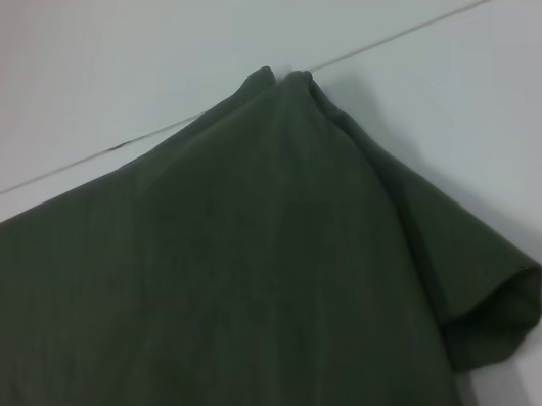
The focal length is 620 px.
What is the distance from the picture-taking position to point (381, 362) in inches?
8.65

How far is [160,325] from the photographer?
0.287m

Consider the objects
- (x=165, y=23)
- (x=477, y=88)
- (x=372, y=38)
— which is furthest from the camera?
(x=165, y=23)

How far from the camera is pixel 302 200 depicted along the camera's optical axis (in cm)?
26.6

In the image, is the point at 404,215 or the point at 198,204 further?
the point at 198,204

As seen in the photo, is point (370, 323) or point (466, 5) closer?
point (370, 323)

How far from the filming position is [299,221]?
0.263 metres

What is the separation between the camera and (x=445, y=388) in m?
0.205

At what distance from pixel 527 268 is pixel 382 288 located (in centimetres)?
4.9

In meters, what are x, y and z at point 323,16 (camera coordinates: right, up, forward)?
(0.030, 0.106, 0.350)

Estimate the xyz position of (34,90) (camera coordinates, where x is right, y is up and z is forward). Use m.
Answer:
(-0.178, 0.085, 0.467)

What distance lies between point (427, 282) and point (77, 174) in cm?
25.3

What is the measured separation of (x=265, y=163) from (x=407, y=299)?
99mm

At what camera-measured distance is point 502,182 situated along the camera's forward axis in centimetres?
24.6

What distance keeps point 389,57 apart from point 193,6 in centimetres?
16.9

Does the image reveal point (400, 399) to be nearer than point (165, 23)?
Yes

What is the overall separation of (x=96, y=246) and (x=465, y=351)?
0.203m

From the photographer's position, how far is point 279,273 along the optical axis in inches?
10.25

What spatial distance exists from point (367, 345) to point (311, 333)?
0.025 metres

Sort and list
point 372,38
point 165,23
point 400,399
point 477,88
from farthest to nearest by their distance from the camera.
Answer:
point 165,23 → point 372,38 → point 477,88 → point 400,399

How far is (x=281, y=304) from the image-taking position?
25.5cm

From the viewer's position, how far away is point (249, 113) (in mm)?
307

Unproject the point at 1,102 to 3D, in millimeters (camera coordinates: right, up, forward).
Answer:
(-208, 77, 480)
